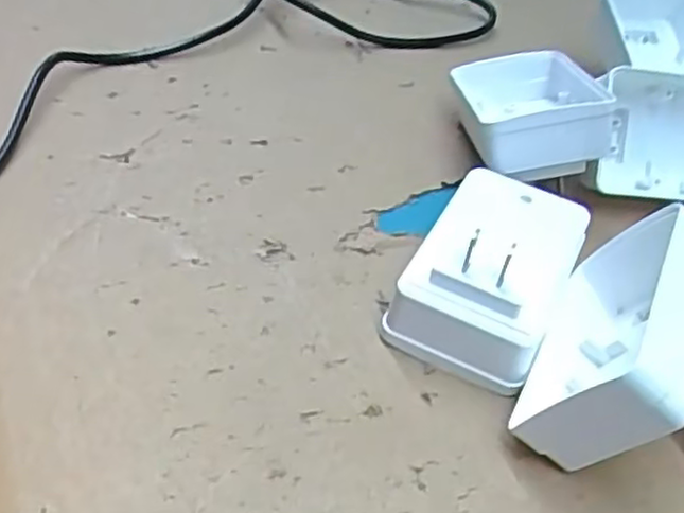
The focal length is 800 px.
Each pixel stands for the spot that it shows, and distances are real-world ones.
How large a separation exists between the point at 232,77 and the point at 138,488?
0.761 feet

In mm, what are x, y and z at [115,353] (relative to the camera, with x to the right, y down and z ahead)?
(-77, 33, 269)

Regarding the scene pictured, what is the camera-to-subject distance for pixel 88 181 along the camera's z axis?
1.100 feet

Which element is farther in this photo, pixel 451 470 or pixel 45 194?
pixel 45 194

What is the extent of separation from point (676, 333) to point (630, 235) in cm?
7.1

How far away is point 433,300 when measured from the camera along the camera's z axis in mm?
269

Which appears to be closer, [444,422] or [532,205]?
[444,422]

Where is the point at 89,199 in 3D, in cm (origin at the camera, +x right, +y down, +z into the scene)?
(-10.2, -2.3, 32.3)

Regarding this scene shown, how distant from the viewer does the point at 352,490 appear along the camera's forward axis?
242 millimetres

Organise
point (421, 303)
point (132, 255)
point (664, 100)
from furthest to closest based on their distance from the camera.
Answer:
point (664, 100) > point (132, 255) > point (421, 303)

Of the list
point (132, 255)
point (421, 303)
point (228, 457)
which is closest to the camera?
point (228, 457)

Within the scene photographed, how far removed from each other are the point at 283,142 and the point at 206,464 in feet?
0.566

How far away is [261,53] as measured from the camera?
427 millimetres

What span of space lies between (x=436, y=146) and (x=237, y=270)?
0.409 feet

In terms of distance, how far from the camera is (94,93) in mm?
383

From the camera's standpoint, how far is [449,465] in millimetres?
253

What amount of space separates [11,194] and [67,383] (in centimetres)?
10.1

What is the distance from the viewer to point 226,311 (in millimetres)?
290

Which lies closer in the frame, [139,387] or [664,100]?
[139,387]

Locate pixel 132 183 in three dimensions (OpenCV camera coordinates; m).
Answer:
(-0.088, -0.030, 0.335)

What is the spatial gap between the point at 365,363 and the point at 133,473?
8.7 centimetres

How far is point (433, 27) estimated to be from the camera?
46.3cm

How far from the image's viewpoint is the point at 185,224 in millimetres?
319
